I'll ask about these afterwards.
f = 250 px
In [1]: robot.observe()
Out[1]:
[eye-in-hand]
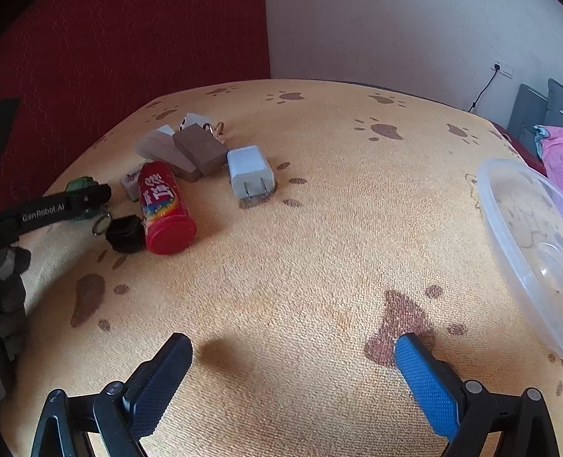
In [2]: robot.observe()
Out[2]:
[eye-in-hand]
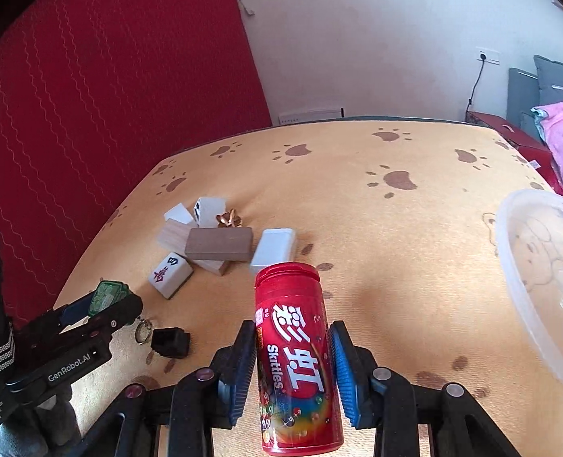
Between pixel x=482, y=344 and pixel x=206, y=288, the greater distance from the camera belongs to pixel x=206, y=288.
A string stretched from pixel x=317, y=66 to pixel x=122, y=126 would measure 46.3 in.
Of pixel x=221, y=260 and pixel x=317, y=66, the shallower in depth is pixel x=221, y=260.
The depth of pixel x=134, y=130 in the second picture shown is 19.8 in.
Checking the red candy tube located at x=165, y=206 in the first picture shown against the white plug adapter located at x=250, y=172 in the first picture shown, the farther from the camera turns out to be the white plug adapter.
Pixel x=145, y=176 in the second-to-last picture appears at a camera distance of 7.0 in.
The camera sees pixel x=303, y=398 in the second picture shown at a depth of 3.0 in.
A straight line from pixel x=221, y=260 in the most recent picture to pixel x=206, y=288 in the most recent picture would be 1.2 in long.
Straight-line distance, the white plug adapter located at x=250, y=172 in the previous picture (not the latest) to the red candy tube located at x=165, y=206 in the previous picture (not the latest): 2.5 in.
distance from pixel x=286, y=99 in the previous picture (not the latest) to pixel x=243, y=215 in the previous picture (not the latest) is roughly 10.0 in
